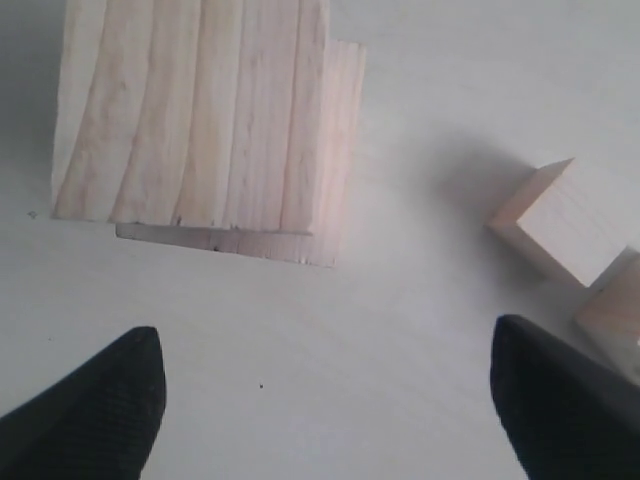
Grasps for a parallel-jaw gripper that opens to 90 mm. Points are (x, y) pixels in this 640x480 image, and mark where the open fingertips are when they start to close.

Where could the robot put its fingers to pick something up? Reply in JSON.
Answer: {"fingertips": [[492, 176], [612, 266]]}

